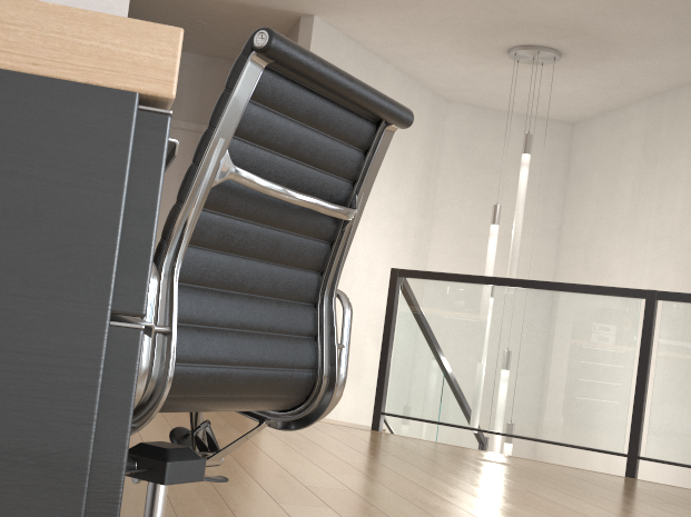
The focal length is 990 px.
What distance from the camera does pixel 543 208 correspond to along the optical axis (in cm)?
898

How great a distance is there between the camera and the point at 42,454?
21.4 inches

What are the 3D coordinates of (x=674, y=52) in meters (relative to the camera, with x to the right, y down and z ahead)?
(2.20, -1.37, 6.73)

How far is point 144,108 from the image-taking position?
0.57m

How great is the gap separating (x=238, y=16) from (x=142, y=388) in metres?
6.02

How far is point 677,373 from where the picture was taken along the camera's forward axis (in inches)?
205

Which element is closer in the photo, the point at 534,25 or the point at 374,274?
the point at 534,25

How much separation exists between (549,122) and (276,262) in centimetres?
772

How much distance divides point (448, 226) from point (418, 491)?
5.11 metres

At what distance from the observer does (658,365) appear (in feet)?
17.2

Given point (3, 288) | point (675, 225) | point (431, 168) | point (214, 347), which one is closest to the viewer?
point (3, 288)

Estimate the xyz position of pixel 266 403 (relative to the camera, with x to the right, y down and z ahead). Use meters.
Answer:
(-0.14, 0.25, 1.69)

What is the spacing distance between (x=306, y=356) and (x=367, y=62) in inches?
236

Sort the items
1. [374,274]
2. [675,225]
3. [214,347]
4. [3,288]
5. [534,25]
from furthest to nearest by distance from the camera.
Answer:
[374,274] > [675,225] > [534,25] > [214,347] > [3,288]

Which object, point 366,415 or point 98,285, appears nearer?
point 98,285

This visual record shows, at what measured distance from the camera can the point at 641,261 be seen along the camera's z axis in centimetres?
766

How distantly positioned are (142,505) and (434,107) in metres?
6.19

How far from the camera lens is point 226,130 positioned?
55.4 inches

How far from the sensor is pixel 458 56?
24.2 ft

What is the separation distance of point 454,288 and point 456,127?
127 inches

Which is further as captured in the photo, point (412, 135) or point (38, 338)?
point (412, 135)

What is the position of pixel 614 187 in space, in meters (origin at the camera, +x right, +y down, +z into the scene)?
(2.21, -0.58, 8.20)

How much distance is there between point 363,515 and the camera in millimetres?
3162
